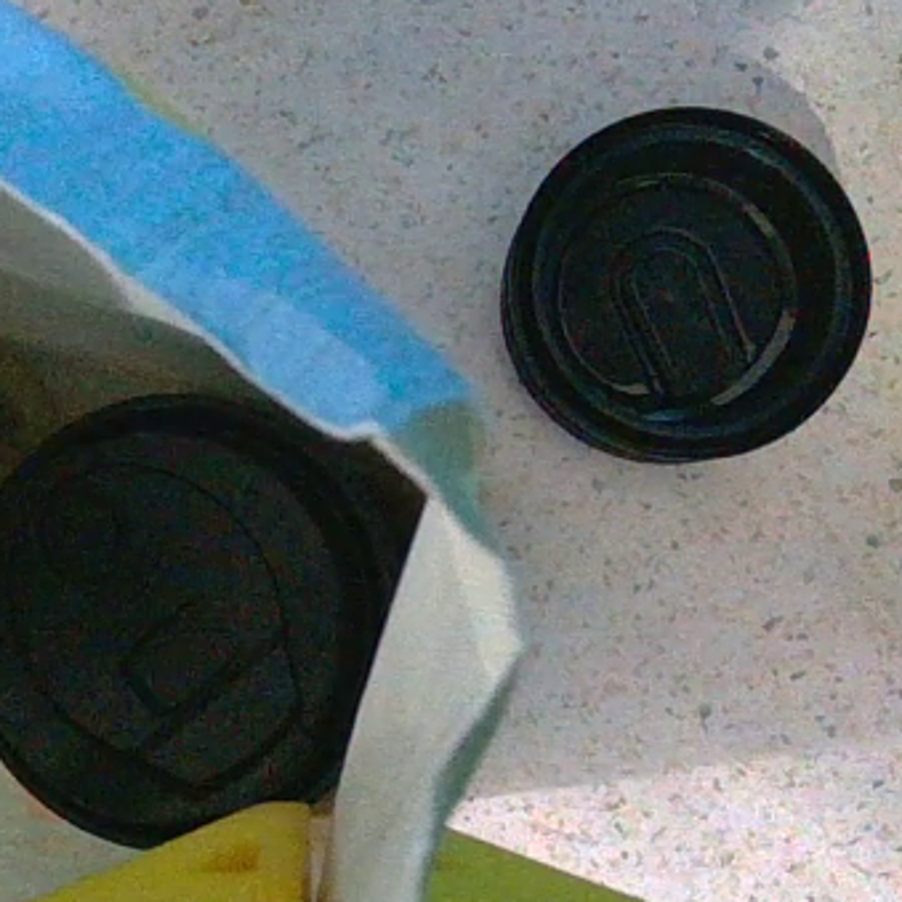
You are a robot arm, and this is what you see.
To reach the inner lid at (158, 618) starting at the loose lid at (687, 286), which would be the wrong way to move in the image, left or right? right
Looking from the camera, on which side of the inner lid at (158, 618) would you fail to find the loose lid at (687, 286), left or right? left
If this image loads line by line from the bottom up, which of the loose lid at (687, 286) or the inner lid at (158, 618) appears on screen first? the inner lid
